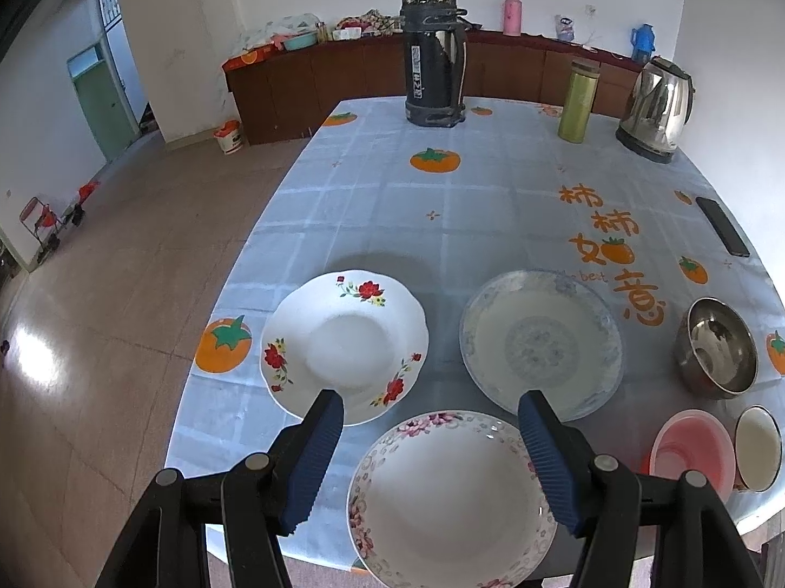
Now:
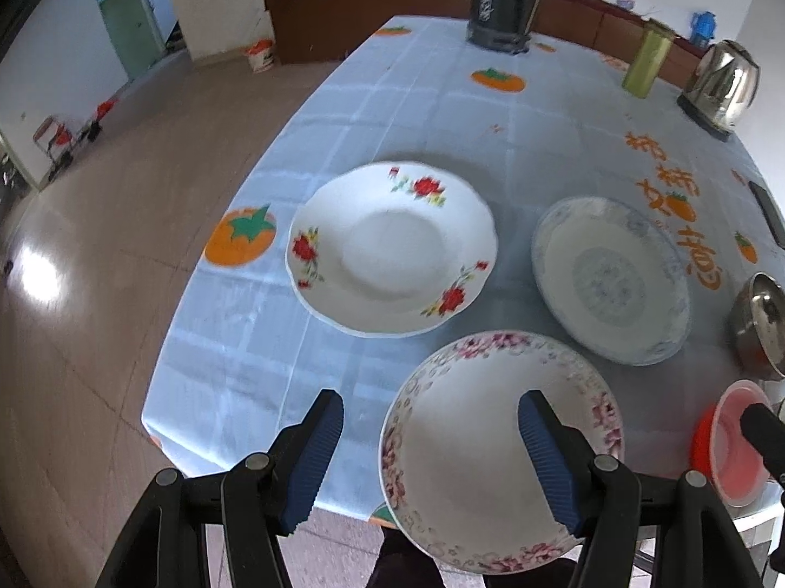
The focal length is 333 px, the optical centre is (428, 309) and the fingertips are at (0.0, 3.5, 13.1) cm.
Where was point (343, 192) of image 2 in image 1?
[301, 303]
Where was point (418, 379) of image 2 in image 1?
[372, 457]
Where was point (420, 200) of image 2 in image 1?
[365, 302]
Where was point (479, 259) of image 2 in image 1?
[414, 352]
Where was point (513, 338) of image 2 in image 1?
[446, 416]
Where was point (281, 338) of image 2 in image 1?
[265, 432]
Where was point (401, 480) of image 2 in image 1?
[368, 536]
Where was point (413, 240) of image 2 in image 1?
[362, 339]
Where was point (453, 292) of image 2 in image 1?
[395, 383]
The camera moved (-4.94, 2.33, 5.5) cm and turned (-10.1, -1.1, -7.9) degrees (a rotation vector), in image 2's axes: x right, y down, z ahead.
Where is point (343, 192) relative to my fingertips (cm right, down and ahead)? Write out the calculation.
Match in image 1: (301, 303)
Lens distortion: too large to triangulate
Estimated depth ≈ 29.4 cm
Right of the camera ≈ -8.0 cm
Down from the camera ≈ -11.1 cm
Offset = (right, down, depth) − fingertips = (-8.0, -11.1, 29.4) − (0.0, 3.5, 13.1) = (-8.0, -14.6, 16.3) cm
Between the fingers? no
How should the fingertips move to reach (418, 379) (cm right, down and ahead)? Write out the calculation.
Match in image 1: (372, 457)
Lens distortion: too large to triangulate
Estimated depth ≈ 22.2 cm
Right of the camera = (x − centre x) × depth / focal length = (418 − 428) × 22.2 / 333 = -0.7 cm
Down from the camera = (y − centre y) × depth / focal length = (379 − 309) × 22.2 / 333 = 4.7 cm
Offset = (right, down, depth) − fingertips = (-0.7, 4.7, 22.2) − (0.0, 3.5, 13.1) = (-0.7, 1.2, 9.1) cm
Between the fingers? no
